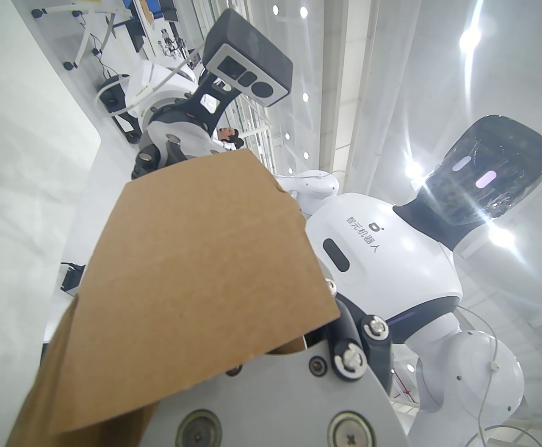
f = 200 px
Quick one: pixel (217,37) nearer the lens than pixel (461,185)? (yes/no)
yes
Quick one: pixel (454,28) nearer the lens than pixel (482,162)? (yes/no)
no
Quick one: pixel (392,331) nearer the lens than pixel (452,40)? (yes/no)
yes
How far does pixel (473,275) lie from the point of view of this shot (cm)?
318.9
